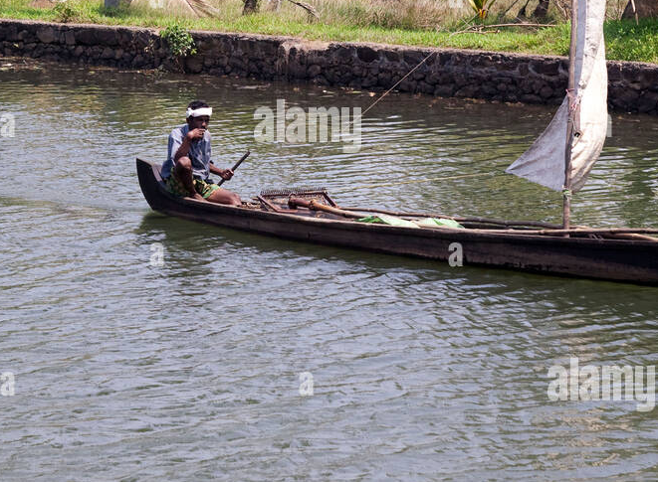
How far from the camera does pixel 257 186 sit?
16.0m

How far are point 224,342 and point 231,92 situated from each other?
14326 millimetres

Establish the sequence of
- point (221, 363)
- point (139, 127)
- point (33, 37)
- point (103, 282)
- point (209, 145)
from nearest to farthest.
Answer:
point (221, 363) < point (103, 282) < point (209, 145) < point (139, 127) < point (33, 37)

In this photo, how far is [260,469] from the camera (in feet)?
25.9

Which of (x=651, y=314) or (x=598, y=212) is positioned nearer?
(x=651, y=314)

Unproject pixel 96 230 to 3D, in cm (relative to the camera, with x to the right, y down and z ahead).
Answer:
(-245, -12, 1387)

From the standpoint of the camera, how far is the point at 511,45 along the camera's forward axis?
77.6ft

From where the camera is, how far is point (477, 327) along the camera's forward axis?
10.7 meters

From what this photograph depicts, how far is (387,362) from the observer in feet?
32.3

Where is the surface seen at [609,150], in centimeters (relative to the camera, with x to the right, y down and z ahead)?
(390, -126, 1838)

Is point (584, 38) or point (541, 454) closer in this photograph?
point (541, 454)

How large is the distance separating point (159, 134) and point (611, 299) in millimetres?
9863

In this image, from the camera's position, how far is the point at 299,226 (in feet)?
42.0

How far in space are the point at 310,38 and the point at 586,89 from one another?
15.0 m

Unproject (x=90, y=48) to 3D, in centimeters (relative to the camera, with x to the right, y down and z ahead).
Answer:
(-509, -411, 2792)

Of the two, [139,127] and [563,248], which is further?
[139,127]

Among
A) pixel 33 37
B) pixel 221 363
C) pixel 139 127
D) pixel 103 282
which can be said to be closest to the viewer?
pixel 221 363

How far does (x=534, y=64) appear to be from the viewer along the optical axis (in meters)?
22.4

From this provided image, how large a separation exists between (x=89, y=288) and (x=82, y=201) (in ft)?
11.8

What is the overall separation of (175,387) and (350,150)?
31.9ft

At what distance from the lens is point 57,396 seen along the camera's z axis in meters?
9.04

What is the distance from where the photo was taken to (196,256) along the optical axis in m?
12.9

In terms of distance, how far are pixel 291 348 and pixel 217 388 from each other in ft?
3.37
